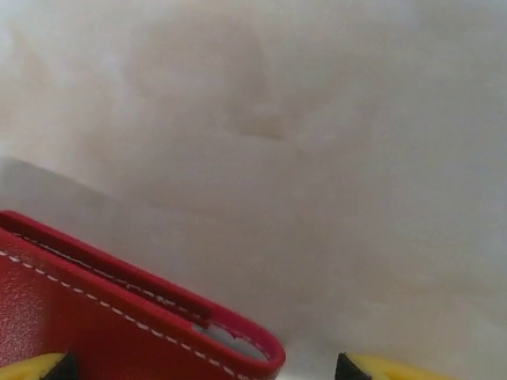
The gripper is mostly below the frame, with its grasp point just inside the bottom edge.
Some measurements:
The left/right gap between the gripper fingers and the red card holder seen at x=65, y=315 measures 2.9 centimetres left.
